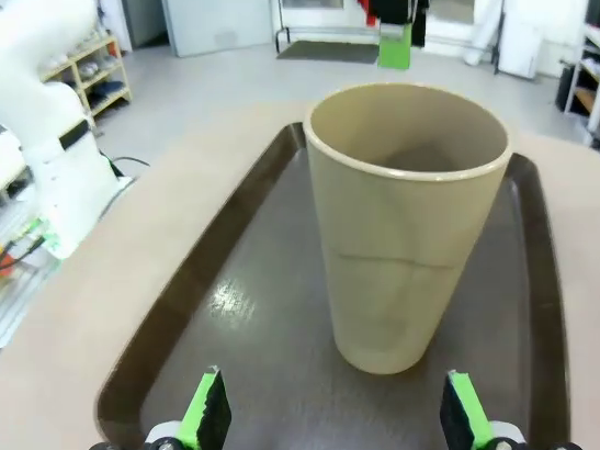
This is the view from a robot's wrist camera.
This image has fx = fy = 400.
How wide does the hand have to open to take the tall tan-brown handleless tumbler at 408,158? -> 7.3 centimetres.
